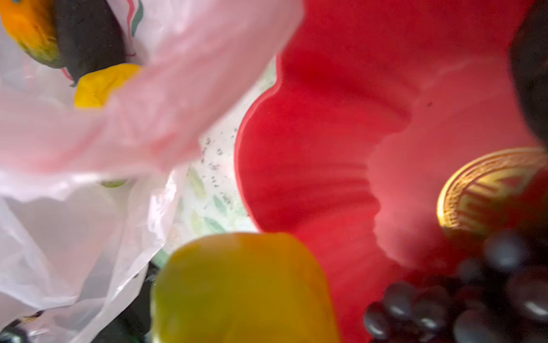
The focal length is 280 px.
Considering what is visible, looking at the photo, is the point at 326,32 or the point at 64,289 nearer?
the point at 326,32

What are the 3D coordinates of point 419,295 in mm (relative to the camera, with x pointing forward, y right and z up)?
(134, 68, -55)

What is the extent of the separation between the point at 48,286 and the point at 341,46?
0.247 m

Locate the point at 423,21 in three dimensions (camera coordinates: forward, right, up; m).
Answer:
(0.116, 0.057, 0.053)

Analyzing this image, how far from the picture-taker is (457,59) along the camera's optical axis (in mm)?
125

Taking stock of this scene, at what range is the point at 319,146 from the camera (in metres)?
0.156

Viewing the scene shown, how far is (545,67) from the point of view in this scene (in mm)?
78

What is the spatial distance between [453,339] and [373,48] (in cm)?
11.7

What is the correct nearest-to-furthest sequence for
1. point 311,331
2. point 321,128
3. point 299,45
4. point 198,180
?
point 311,331 → point 299,45 → point 321,128 → point 198,180

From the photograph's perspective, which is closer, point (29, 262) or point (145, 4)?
point (29, 262)

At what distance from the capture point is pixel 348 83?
134 millimetres

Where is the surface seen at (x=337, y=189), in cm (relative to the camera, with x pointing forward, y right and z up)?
(17.2, 3.8, -1.1)

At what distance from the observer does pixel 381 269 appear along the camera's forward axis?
7.24 inches

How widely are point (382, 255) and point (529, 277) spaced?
83mm

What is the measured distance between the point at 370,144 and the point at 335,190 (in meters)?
0.032

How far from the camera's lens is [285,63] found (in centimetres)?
11.8

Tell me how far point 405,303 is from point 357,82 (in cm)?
10.0

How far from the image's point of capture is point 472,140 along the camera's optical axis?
13.4 cm

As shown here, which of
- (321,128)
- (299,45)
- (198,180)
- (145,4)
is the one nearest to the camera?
(299,45)

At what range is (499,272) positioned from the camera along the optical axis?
0.117 metres

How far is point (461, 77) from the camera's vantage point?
12.8cm

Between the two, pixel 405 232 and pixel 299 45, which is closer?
pixel 299 45

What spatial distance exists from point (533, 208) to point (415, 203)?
0.046m
